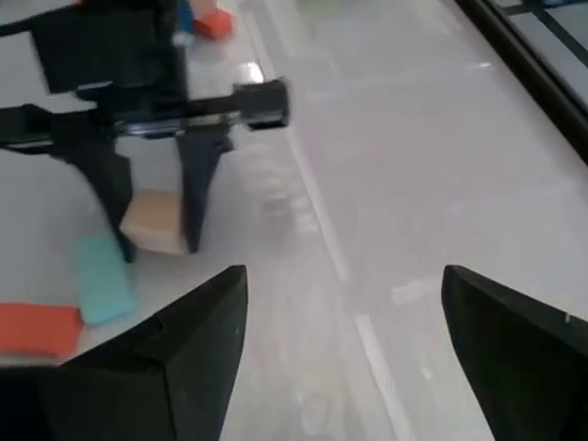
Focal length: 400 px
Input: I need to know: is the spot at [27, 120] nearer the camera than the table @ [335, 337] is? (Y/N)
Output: Y.
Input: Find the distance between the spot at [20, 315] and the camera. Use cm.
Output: I'd estimate 25.8 cm.
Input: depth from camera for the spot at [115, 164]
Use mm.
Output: About 246 mm from the camera.
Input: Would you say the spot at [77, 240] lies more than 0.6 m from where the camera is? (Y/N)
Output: N.
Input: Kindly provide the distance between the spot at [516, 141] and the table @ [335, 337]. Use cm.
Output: Best guess: 24.0 cm.
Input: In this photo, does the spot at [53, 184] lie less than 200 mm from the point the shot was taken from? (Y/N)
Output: N.
